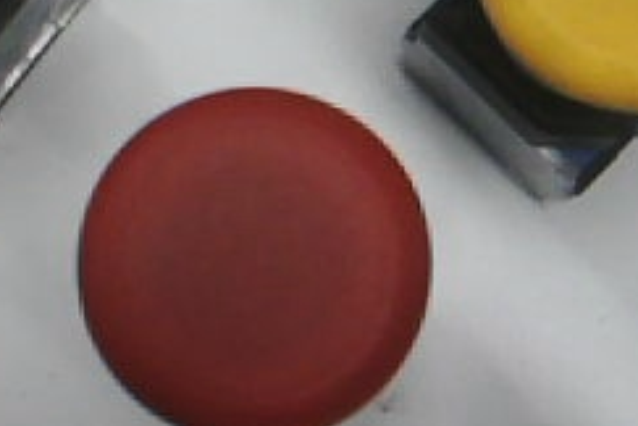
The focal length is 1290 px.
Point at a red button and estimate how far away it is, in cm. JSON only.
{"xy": [255, 232], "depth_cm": 13.7}
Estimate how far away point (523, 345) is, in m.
0.210
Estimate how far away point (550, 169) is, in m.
0.195
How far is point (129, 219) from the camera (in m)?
0.137
